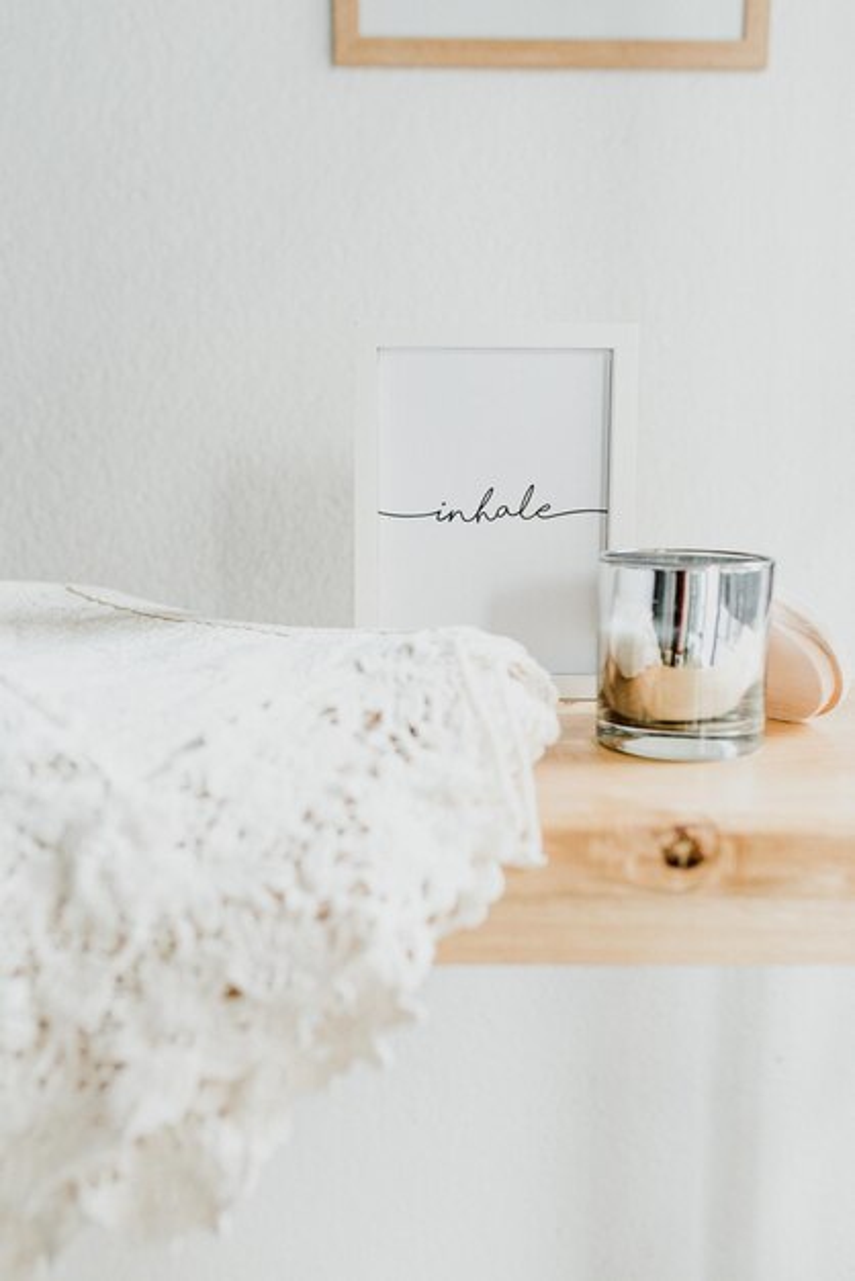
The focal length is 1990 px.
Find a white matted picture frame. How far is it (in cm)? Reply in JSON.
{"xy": [498, 483], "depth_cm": 106.3}
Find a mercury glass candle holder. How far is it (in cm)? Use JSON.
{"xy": [682, 653], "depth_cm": 93.9}
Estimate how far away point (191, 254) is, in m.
1.178
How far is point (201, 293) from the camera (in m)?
1.180
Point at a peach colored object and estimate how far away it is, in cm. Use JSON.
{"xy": [800, 668], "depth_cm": 100.1}
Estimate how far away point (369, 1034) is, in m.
0.783
